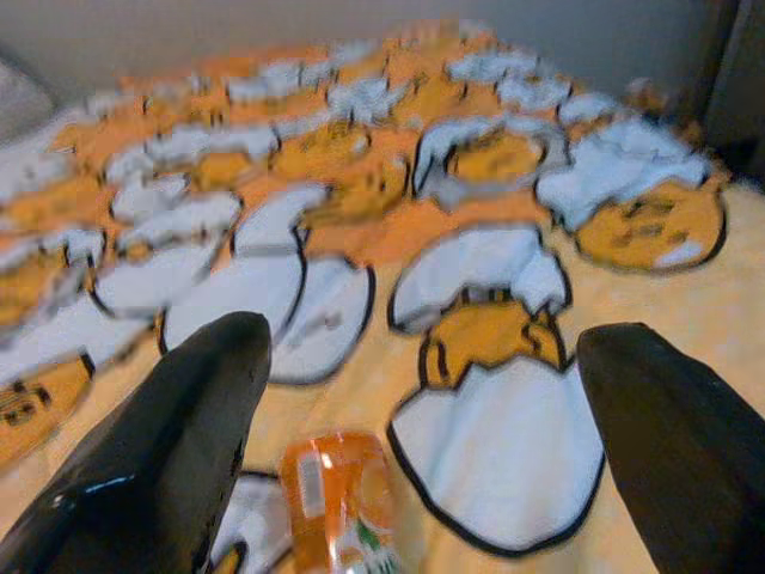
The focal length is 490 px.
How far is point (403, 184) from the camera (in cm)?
47.9
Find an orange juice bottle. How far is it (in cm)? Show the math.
Pixel: (336, 483)
Edge pixels: (290, 513), (391, 498)
Span in pixels = √((391 - 290)² + (513 - 498)²) = 102 px
Physical span ≈ 4.7 cm
Depth = focal length × physical span / span in pixels = 490 × 4.7 / 102 = 22.6 cm
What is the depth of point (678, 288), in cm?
32.3
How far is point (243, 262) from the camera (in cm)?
42.6
